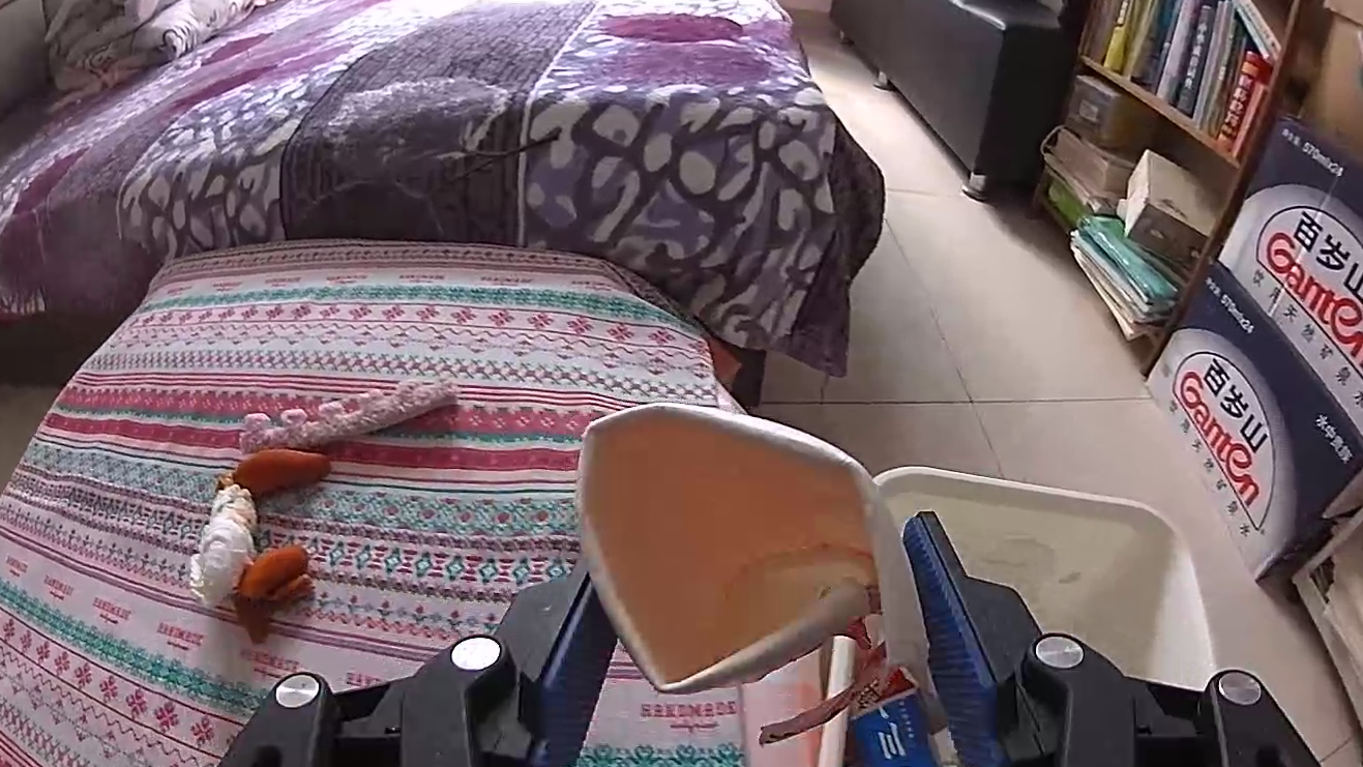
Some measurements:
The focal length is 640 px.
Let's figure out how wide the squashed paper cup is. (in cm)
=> 4.5 centimetres or so.
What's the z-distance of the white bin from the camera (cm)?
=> It's 35.3 centimetres away.
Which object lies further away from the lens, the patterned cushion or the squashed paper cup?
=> The patterned cushion, it's more distant.
